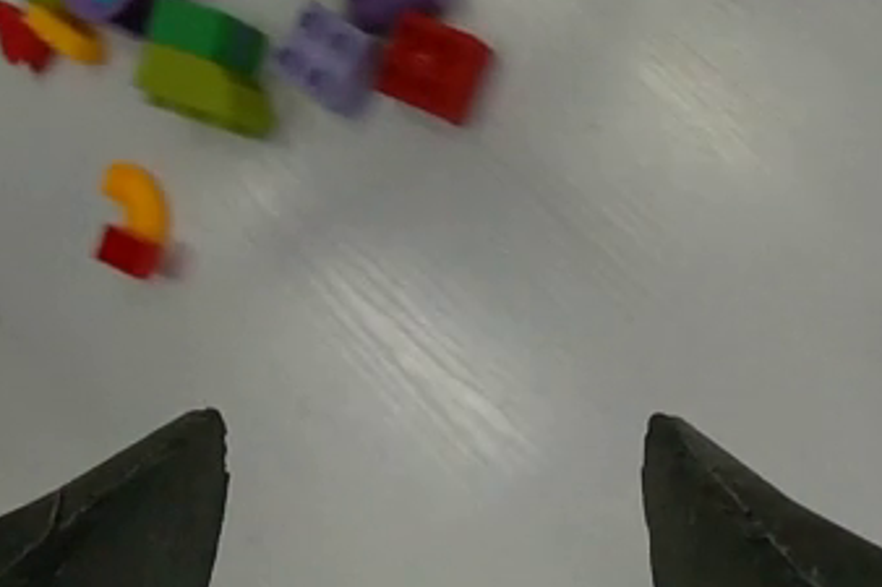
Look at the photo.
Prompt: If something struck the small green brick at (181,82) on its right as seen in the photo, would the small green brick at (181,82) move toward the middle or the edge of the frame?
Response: the edge

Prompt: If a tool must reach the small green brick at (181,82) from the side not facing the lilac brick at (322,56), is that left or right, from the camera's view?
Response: left

